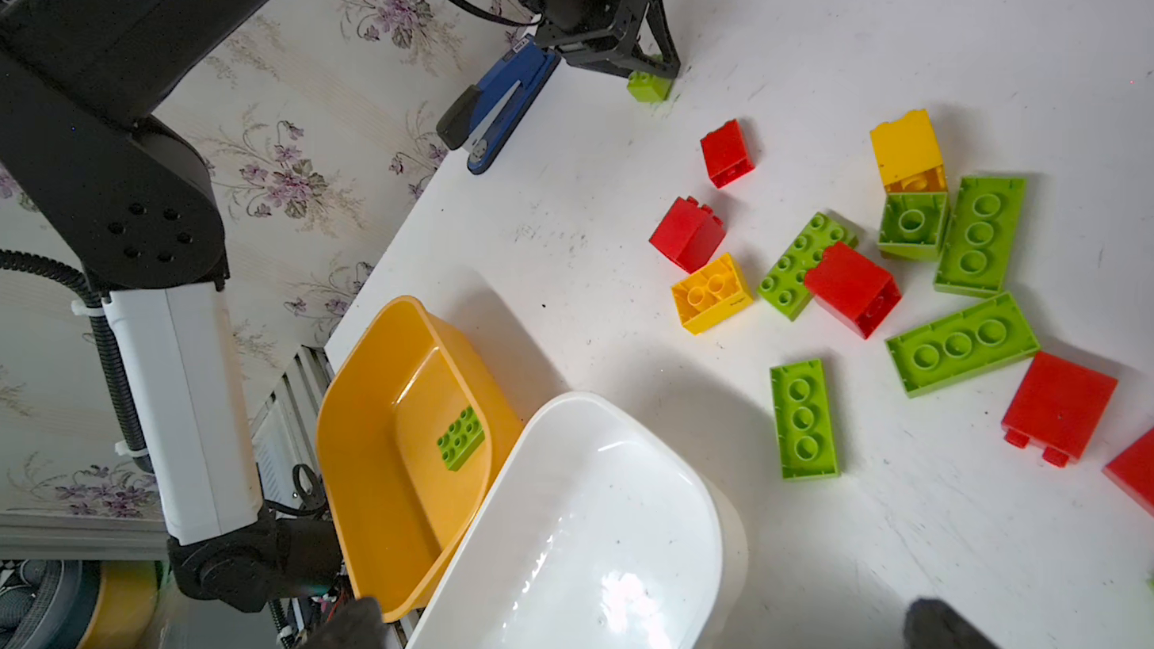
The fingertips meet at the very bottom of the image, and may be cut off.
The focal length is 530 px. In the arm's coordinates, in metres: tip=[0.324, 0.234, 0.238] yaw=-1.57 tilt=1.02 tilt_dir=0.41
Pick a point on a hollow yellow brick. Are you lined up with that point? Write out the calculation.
Hollow yellow brick: pixel (712, 293)
Spot straight below the gripper: (879, 593)
Gap right in the image ≈ -0.071 m
Gap up in the image ≈ 0.171 m
Image right, in the arm's axes = (cos(yaw), sin(yaw)) = (cos(-1.57), sin(-1.57)) = (0.001, -1.000)
Image up, in the arm's axes = (-sin(yaw), cos(yaw)) = (1.000, 0.001)
Move = gap right * image right + gap up * image up = -0.071 * (0.001, -1.000) + 0.171 * (1.000, 0.001) = (0.171, 0.071) m
Goal = tip + move = (0.324, 0.234) + (0.171, 0.071) = (0.495, 0.305) m
Distance to move = sqrt(0.171^2 + 0.071^2) = 0.185 m
Lined up (within 0.02 m)? 0.185 >= 0.02, so no
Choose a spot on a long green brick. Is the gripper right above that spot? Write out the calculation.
Long green brick: pixel (976, 339)
Spot straight below the gripper: (879, 593)
Gap right in the image ≈ 0.070 m
Gap up in the image ≈ 0.112 m
Image right, in the arm's axes = (cos(yaw), sin(yaw)) = (cos(-1.57), sin(-1.57)) = (0.001, -1.000)
Image up, in the arm's axes = (-sin(yaw), cos(yaw)) = (1.000, 0.001)
Move = gap right * image right + gap up * image up = 0.070 * (0.001, -1.000) + 0.112 * (1.000, 0.001) = (0.112, -0.070) m
Goal = tip + move = (0.324, 0.234) + (0.112, -0.070) = (0.436, 0.164) m
Distance to move = sqrt(0.112^2 + (-0.070)^2) = 0.132 m
Lined up (within 0.02 m)? 0.132 >= 0.02, so no
